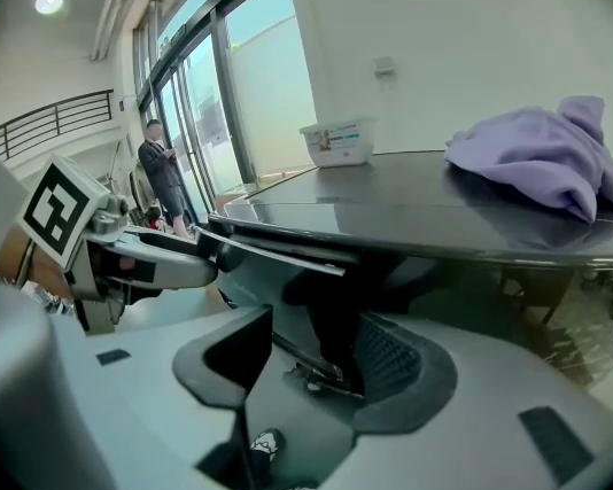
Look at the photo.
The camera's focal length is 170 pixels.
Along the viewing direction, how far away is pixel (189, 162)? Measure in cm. 188.8 cm
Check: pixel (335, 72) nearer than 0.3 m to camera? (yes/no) no
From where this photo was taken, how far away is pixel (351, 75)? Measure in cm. 55.6 cm
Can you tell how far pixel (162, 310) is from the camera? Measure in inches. 45.0 in
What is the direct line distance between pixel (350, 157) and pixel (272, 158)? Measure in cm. 125.1 cm
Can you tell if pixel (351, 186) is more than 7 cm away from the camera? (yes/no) yes
